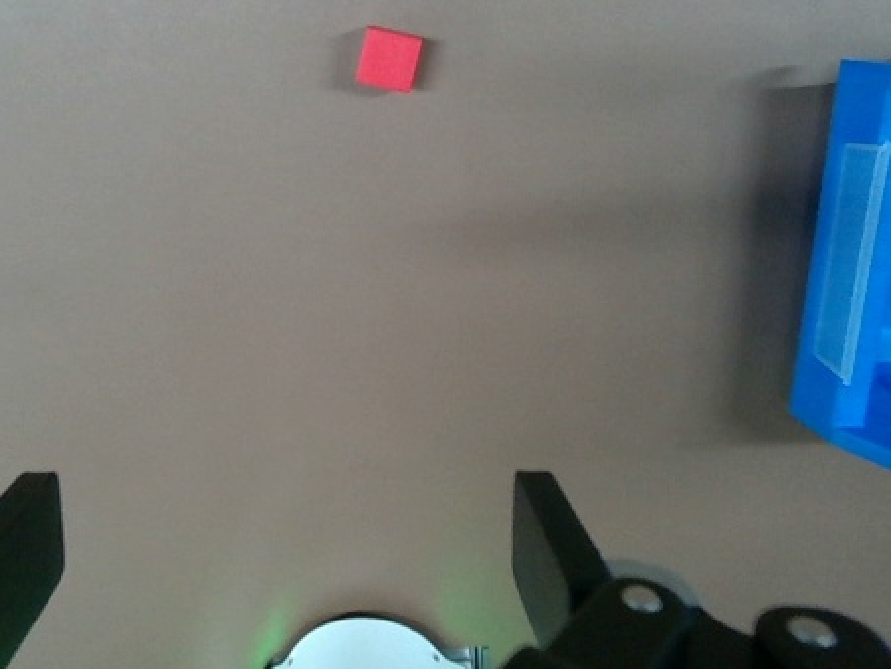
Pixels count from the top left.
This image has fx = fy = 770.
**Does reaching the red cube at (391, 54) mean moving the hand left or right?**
right

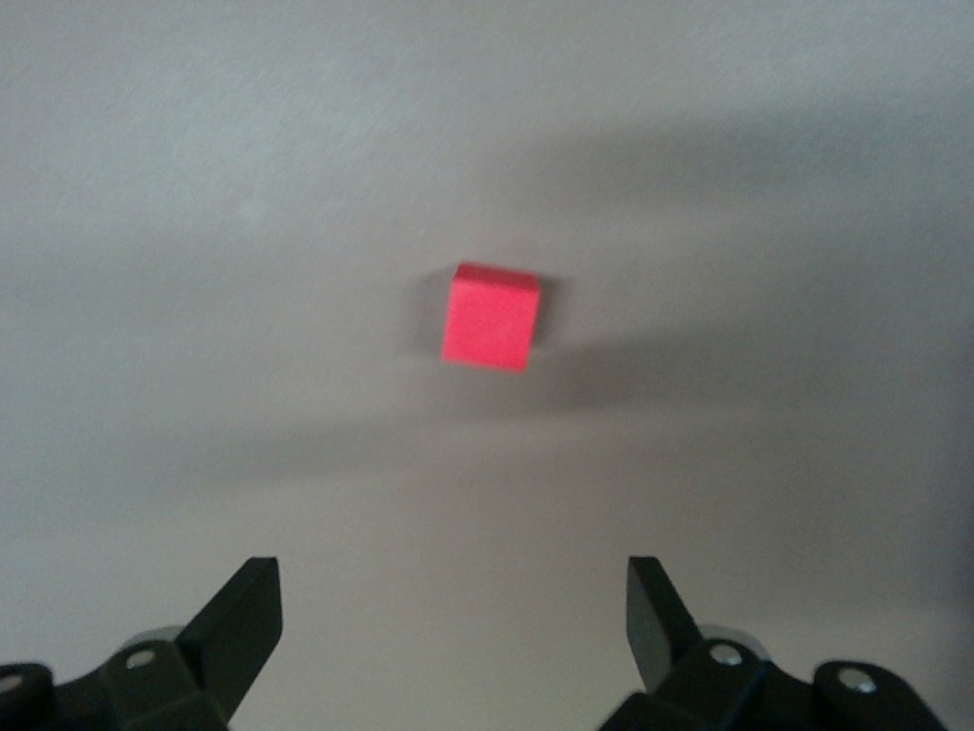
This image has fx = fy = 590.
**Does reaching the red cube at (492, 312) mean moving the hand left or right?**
right

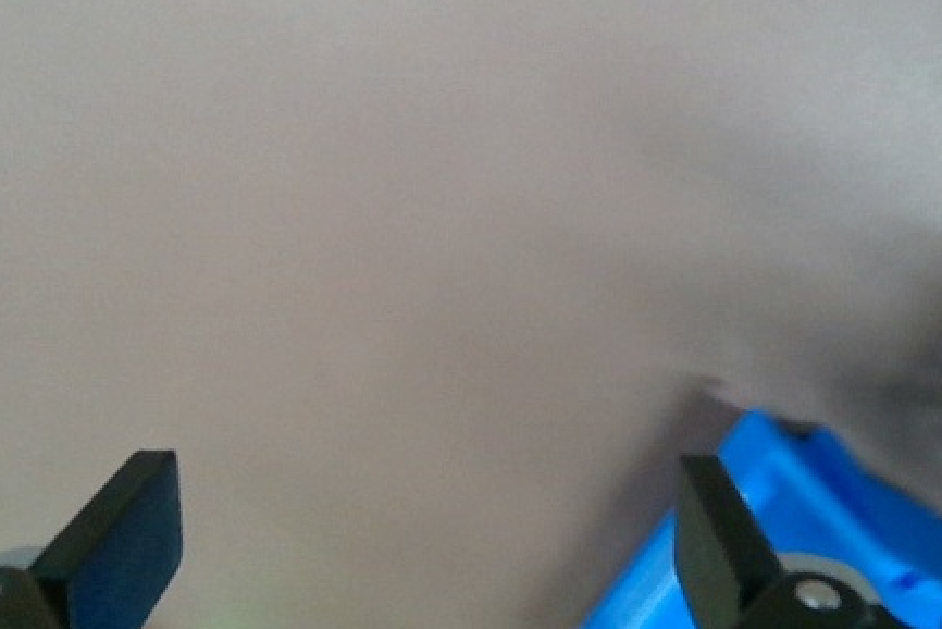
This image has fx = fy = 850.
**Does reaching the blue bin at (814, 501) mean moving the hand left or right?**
right

